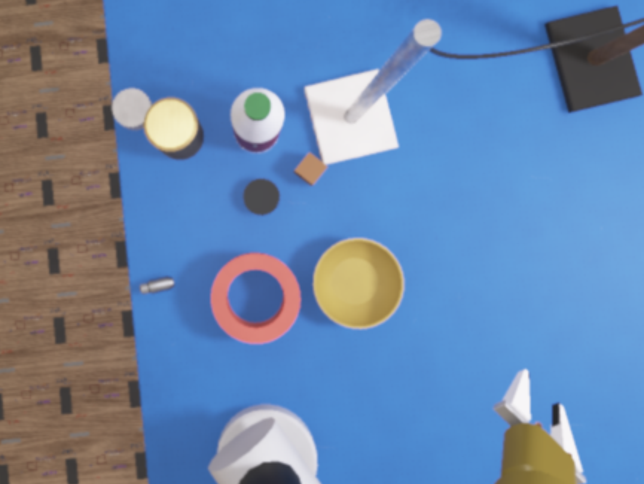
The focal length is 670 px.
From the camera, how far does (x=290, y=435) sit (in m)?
0.900

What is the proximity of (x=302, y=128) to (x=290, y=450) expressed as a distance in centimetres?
41.5

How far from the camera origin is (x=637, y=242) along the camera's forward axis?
977 millimetres

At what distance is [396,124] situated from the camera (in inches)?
37.01

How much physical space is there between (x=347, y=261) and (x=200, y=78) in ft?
1.064

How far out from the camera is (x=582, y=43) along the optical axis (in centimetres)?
94.8

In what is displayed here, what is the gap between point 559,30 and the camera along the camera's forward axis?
945 mm

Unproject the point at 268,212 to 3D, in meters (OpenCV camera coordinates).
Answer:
(-0.074, -0.041, 0.908)

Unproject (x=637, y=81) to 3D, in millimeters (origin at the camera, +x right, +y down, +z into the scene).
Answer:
(415, -218, 957)

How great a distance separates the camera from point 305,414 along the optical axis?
0.937 meters

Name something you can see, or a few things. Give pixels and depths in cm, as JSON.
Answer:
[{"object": "can", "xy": [174, 128], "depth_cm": 78.9}, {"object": "bottle", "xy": [256, 119], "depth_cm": 73.0}, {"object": "cap", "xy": [261, 197], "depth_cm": 90.7}]

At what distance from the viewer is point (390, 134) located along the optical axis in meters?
0.924

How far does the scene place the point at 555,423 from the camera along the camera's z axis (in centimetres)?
61.4
